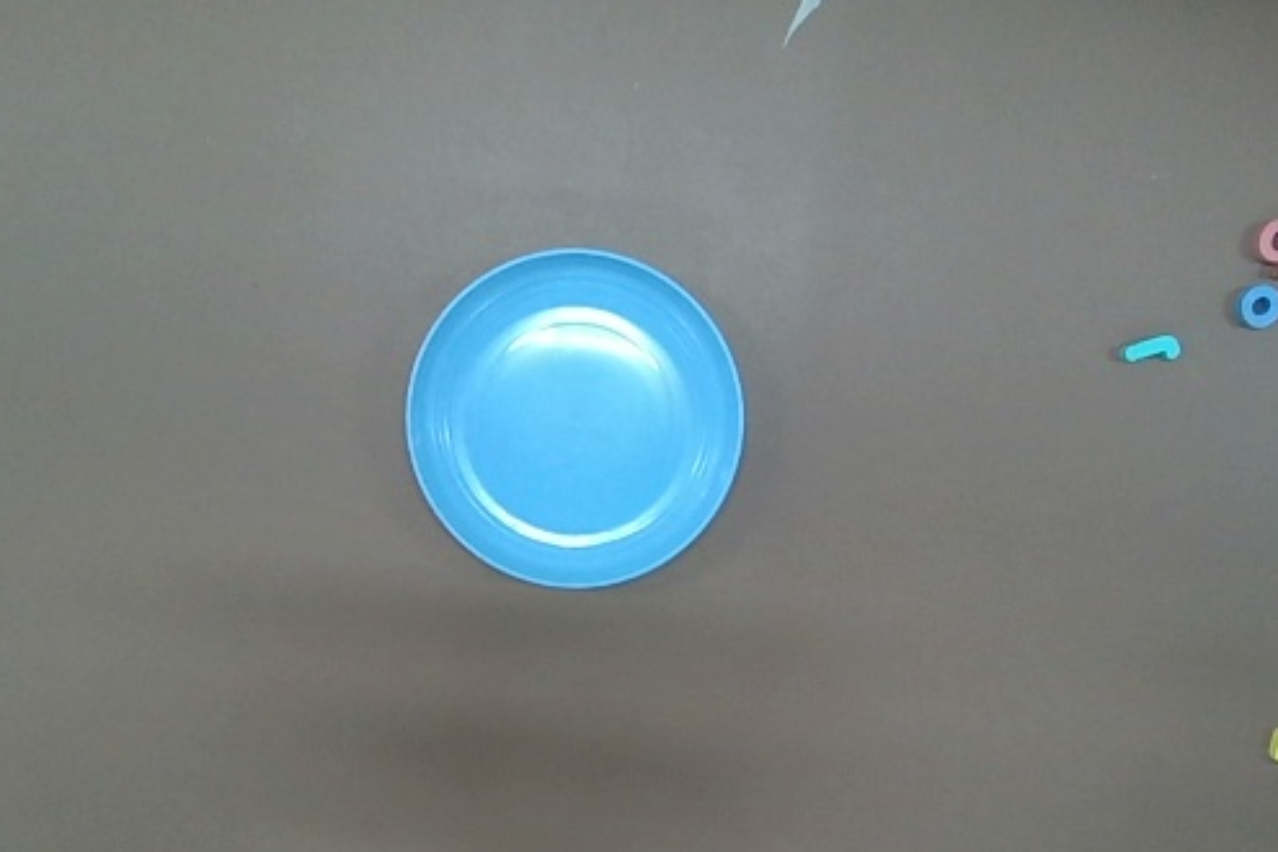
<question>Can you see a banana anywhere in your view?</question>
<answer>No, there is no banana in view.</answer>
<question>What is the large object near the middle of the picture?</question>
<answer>It is a round dish that looks like a plate.</answer>
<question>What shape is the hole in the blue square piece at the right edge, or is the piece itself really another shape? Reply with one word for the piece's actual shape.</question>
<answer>Round</answer>
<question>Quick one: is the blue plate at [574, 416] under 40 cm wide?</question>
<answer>yes</answer>
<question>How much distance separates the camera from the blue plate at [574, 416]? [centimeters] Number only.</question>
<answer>60.2</answer>
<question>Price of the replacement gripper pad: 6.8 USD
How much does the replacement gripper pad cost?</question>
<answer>The replacement gripper pad costs 6.8 USD.</answer>
